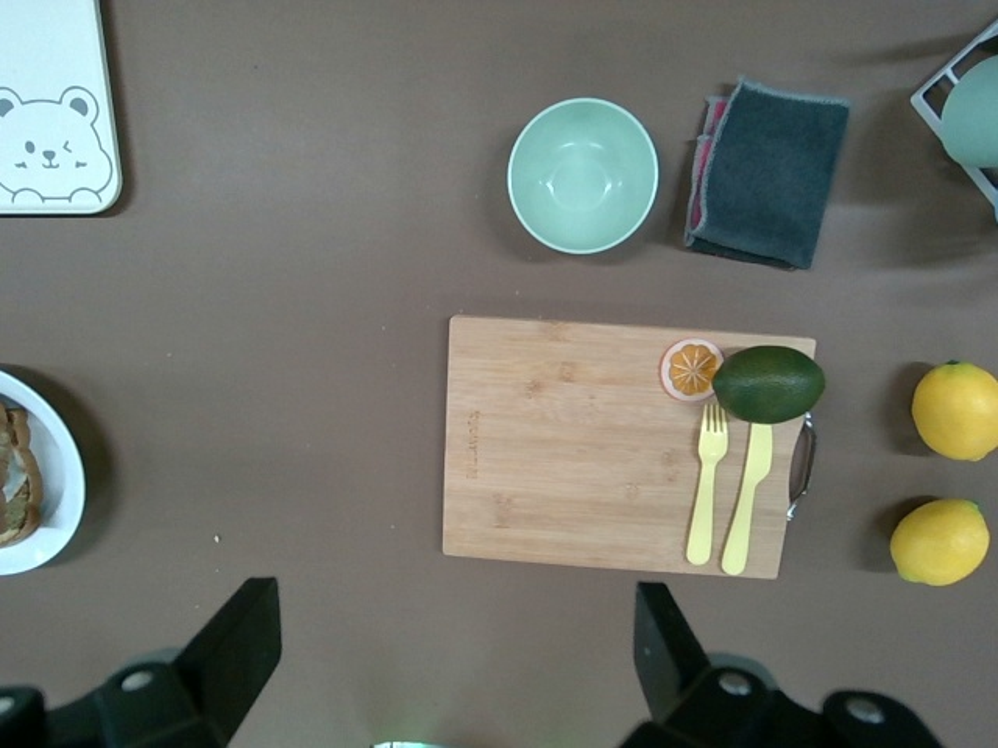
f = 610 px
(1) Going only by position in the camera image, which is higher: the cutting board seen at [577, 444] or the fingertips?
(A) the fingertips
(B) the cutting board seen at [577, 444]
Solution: B
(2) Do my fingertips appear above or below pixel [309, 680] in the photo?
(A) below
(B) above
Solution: B
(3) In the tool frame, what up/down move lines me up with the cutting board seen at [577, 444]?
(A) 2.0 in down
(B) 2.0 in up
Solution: A
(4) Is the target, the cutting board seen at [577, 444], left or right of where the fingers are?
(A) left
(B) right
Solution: B
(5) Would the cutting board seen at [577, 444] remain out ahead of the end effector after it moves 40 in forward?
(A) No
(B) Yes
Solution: A
